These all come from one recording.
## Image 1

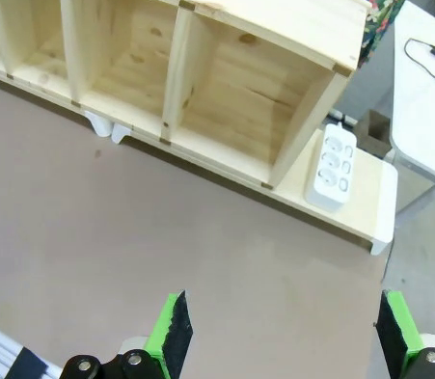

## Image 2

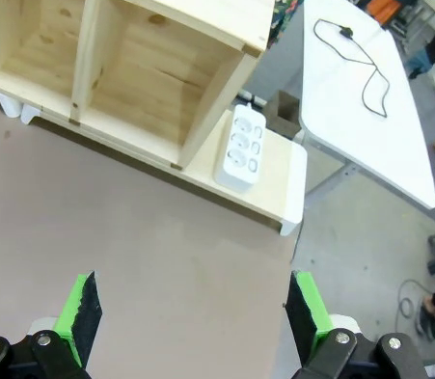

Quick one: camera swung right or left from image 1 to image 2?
right
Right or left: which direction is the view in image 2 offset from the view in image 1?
right
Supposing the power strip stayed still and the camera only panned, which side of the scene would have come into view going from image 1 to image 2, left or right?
right
